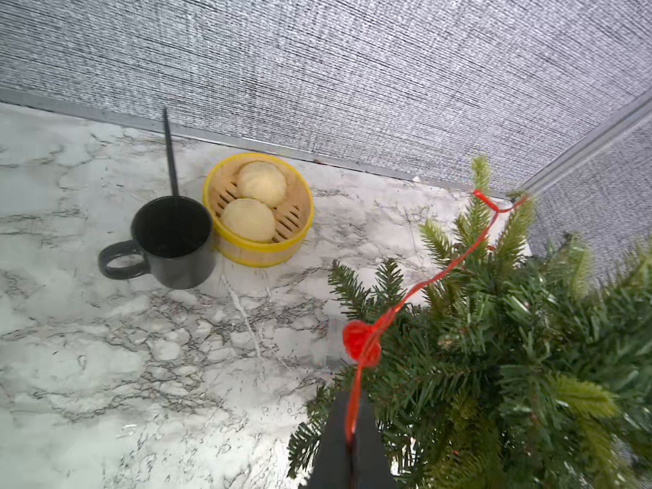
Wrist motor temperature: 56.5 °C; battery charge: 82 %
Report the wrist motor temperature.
56.5 °C
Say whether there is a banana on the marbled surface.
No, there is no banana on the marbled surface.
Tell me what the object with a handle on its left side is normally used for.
It is a mug, normally used for holding drinks.
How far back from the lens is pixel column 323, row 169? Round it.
Pixel column 323, row 169 sits about 0.57 m away.
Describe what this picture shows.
A dark mug with a thin dark stick in it and a yellow-rimmed steamer basket holding two buns sit on a marbled surface, with green artificial fir branches and a red string in front of the gripper on the right.
